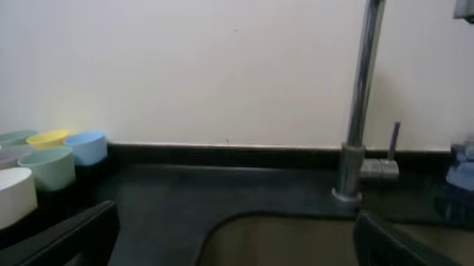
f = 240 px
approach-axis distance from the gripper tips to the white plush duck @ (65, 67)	Not in this picture.
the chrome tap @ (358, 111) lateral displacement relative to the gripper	Right: 7.2 in.
